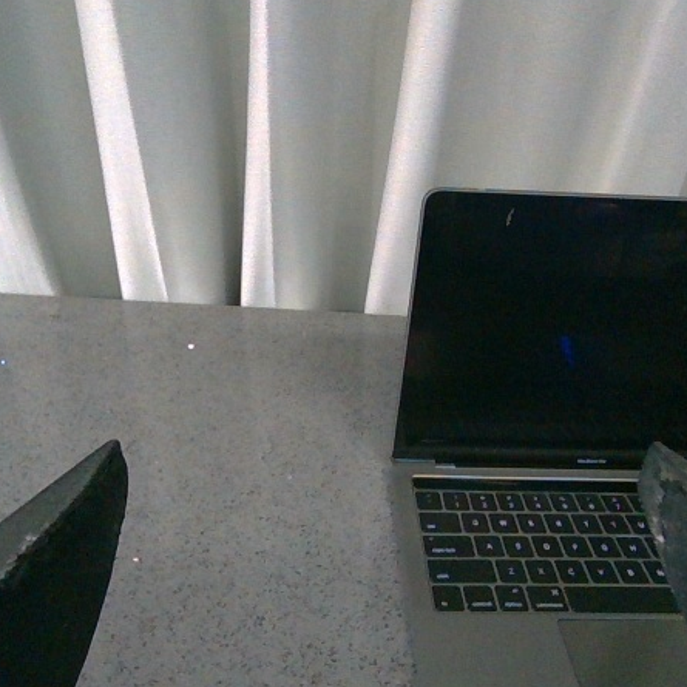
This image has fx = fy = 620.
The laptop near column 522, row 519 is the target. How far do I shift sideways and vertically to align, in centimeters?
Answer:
Right 12.6 centimetres, down 24.2 centimetres.
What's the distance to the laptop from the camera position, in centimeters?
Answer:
40.9 centimetres.
